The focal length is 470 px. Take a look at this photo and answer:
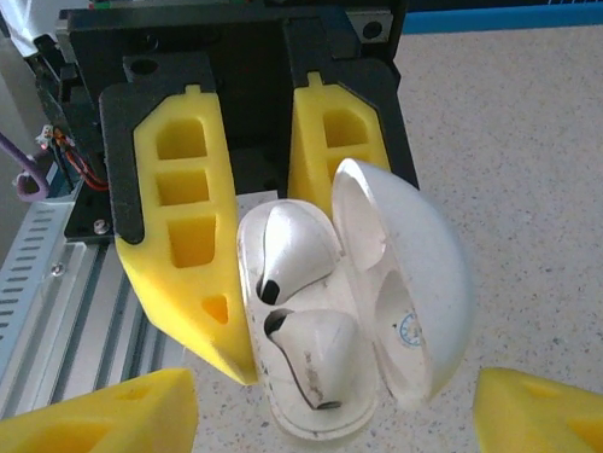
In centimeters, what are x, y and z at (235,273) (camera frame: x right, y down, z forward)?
(-1.3, 1.0, 9.8)

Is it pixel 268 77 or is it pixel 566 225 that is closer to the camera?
pixel 268 77

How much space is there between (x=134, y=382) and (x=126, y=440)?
0.020 meters

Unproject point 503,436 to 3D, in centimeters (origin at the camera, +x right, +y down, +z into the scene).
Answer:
(3.4, 3.6, 7.9)

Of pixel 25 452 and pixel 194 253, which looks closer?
pixel 25 452

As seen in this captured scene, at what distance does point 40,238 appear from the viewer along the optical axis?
17.55 inches

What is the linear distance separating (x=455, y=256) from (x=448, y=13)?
72.1 cm

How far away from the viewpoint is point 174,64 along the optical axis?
114mm

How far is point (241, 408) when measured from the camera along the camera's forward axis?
1.085 feet

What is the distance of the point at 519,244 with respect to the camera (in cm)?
40.1

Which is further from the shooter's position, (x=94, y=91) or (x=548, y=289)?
(x=548, y=289)

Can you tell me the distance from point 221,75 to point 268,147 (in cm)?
3.0

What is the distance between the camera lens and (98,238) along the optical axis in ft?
1.416

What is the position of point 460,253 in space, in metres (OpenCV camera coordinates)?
(0.028, 0.005, 0.082)

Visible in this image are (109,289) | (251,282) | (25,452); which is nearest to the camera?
(25,452)

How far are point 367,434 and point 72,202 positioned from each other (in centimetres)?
35.2

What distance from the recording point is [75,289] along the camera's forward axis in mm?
407

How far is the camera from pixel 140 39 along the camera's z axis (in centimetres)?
11.9

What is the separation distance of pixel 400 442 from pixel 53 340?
27.2 centimetres

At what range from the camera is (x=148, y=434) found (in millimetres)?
74

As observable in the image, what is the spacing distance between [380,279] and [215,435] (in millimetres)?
278

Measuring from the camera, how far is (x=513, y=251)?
0.397 metres

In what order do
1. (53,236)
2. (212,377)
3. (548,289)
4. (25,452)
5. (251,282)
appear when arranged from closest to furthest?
1. (25,452)
2. (251,282)
3. (212,377)
4. (548,289)
5. (53,236)
